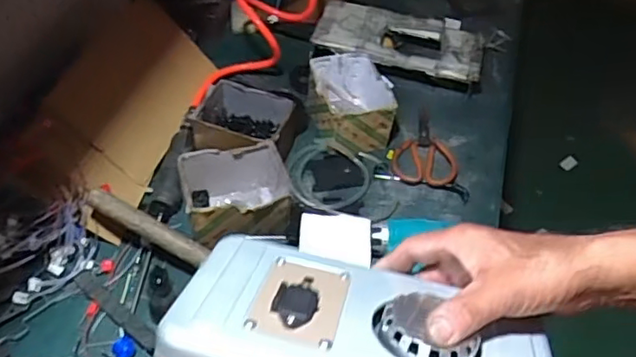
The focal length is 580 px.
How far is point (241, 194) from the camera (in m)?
0.774
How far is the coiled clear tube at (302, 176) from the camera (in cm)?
90.7
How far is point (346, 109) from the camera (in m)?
0.918
